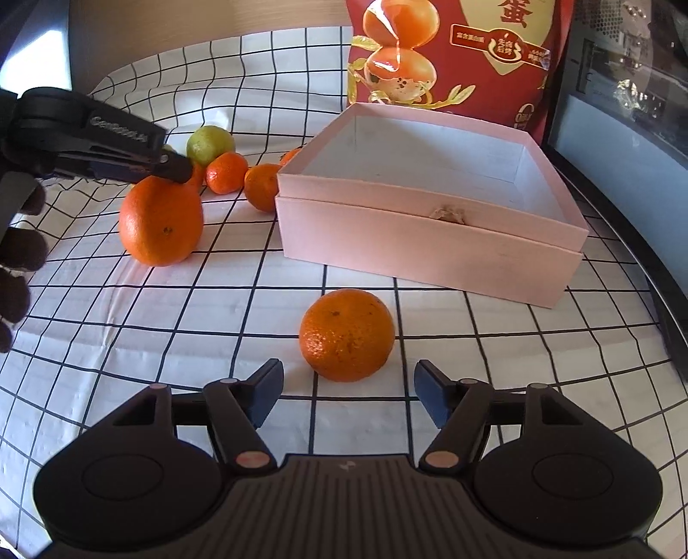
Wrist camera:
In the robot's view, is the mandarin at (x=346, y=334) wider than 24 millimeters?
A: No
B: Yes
B: Yes

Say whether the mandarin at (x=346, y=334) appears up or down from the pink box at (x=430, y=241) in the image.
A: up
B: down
B: down

